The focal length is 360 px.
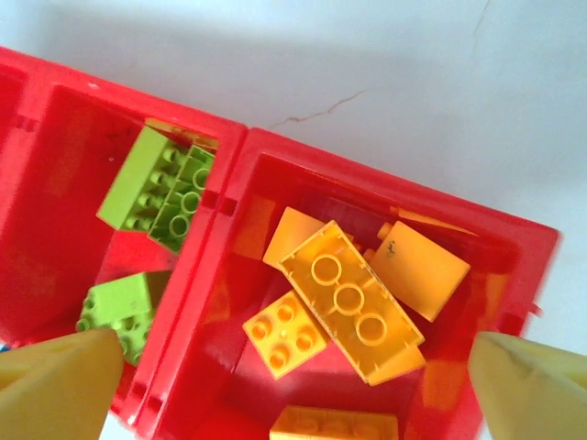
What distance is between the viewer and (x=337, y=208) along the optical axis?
0.21 m

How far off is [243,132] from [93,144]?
0.384 feet

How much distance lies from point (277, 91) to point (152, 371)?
0.577ft

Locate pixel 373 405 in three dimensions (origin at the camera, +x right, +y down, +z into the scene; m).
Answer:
(0.046, 0.104, 0.200)

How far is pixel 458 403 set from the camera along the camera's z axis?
12.5 centimetres

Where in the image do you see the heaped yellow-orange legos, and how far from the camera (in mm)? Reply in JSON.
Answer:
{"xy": [348, 298], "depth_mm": 161}

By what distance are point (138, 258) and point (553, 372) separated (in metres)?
0.24

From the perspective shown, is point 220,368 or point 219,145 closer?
point 219,145

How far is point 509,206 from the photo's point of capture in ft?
0.63

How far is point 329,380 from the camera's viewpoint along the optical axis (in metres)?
0.21

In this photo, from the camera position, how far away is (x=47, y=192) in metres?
0.20

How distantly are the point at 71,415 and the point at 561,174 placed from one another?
22.7 centimetres

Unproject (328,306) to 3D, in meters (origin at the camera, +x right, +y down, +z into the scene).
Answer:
(0.017, 0.039, 0.161)

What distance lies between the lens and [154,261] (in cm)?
24.5

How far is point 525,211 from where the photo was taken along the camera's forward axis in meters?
0.19

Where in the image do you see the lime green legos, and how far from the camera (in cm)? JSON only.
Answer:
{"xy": [151, 183], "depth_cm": 22.0}

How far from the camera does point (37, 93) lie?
7.23 inches

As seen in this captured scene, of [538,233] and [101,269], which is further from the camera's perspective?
[101,269]

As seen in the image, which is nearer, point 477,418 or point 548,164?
point 477,418
